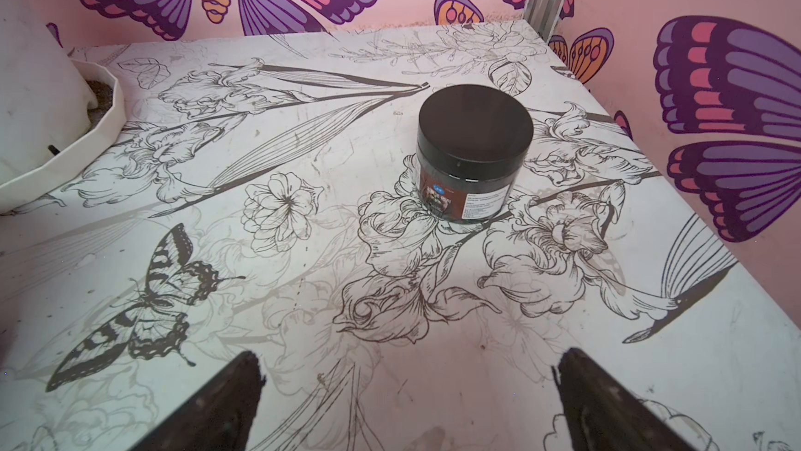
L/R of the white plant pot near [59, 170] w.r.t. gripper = left
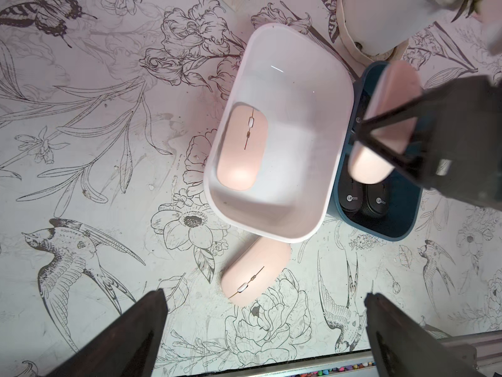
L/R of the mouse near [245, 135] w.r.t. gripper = left
